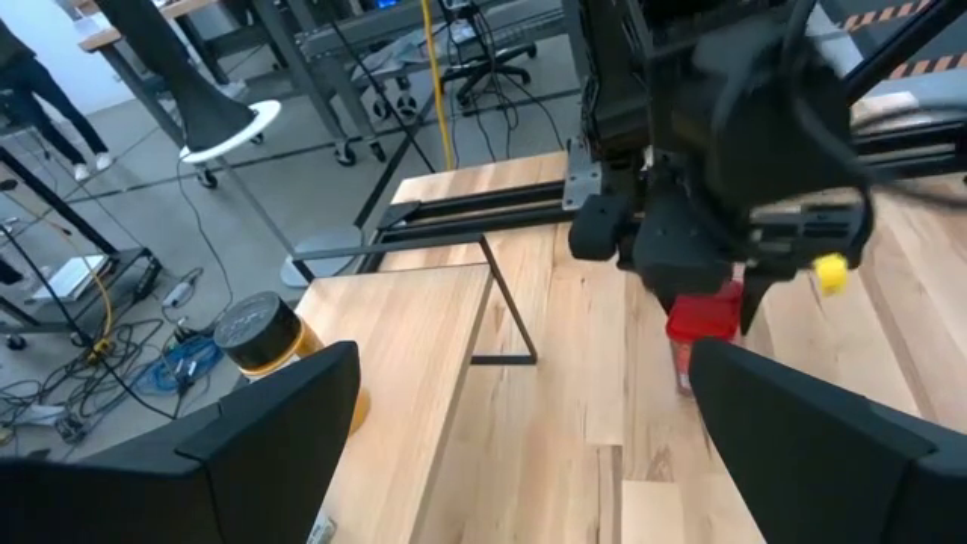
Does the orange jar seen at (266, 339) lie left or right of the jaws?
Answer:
left
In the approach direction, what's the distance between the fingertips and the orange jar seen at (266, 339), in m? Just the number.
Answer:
0.153
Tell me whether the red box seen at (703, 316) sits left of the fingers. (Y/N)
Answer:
N
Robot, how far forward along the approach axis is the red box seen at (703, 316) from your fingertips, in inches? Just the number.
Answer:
9.2
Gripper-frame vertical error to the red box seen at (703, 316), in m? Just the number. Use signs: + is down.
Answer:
0.096
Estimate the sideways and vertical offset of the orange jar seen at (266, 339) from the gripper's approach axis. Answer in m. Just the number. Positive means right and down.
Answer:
-0.137, 0.073
